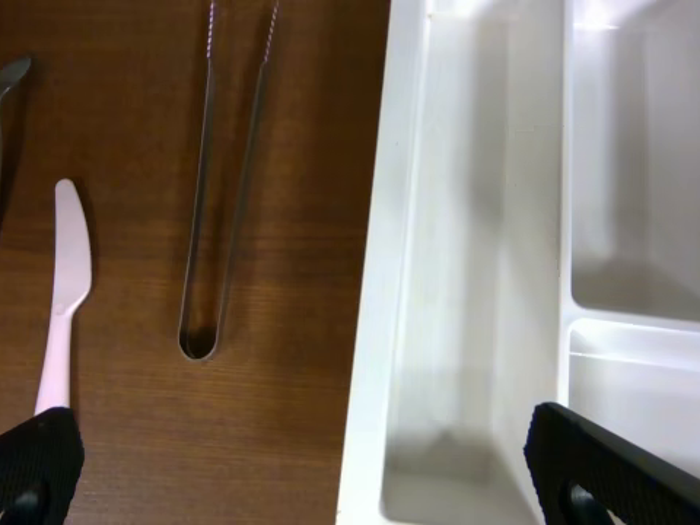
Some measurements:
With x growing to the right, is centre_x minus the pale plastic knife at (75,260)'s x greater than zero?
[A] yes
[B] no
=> A
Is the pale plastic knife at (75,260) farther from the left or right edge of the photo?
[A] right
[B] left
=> A
